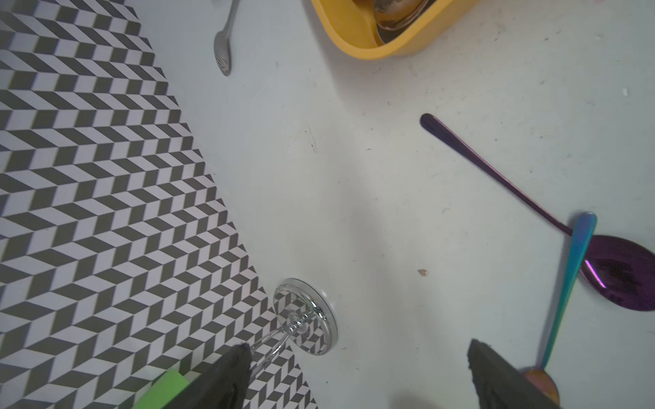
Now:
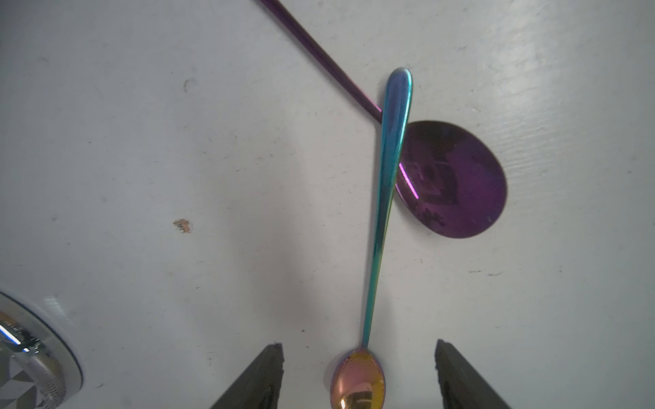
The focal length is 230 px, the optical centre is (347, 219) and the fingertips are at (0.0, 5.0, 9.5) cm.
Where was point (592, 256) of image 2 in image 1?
out of view
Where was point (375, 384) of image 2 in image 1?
[552, 395]
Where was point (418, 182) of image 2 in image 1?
[603, 277]
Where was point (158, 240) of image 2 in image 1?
[406, 277]
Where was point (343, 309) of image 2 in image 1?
[525, 338]
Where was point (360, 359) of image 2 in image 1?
[537, 375]
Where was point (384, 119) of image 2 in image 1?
[574, 235]
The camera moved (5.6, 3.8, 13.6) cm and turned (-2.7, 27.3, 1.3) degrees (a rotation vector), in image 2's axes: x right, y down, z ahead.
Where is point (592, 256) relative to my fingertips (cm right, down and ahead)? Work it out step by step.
In image 1: out of view, so can't triangulate
Estimated depth ~ 11.8 cm
Right of the camera ~ 12.6 cm
Down from the camera ~ 1.7 cm
Offset = (right, down, depth) - fingertips = (12.6, 1.7, 11.8) - (0.0, 5.0, 9.5) = (12.6, -3.3, 2.3) cm
Between the fingers? no
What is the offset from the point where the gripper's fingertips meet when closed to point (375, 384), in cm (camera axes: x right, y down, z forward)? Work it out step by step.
In image 1: (552, 395)
Lens distortion: small, but non-square pixels can throw off triangulation
Estimated depth ~ 15.2 cm
Right of the camera ~ 1.8 cm
Down from the camera ~ 10.2 cm
Offset = (right, down, depth) - fingertips = (1.8, 10.2, 15.2) - (0.0, 5.0, 9.5) = (1.8, 5.2, 5.7) cm
Between the fingers? no
